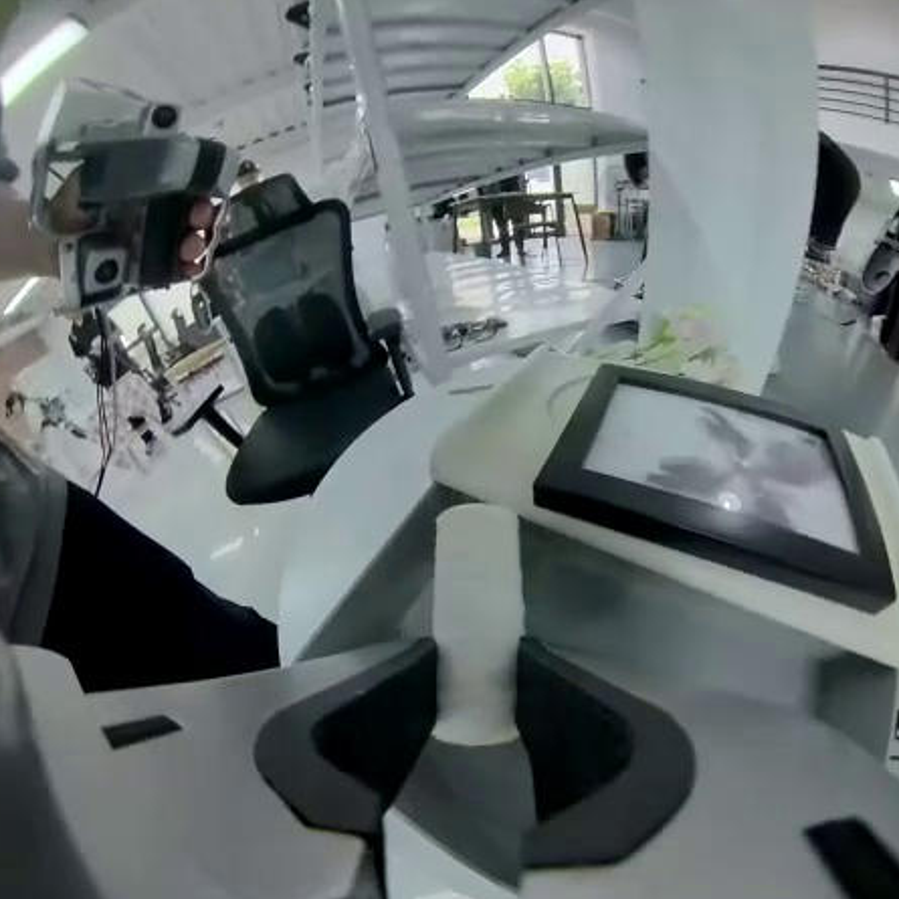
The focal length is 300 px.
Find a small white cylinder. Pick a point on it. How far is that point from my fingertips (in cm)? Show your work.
Where the fingertips would meet: at (468, 631), depth ≈ 10.7 cm
Small white cylinder: at (477, 617), depth ≈ 10.2 cm
Forward = object depth - fingertip depth = 10.2 - 10.7 = -0.5 cm
Right of the fingertips ≈ 0.4 cm
Down from the fingertips ≈ -0.8 cm
Total distance = sqrt(forward^2 + right^2 + down^2) = sqrt((-0.5)^2 + 0.4^2 + (-0.8)^2) = 1.0 cm
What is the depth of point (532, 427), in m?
0.167
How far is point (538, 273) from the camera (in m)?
0.967
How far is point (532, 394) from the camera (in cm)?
18.8
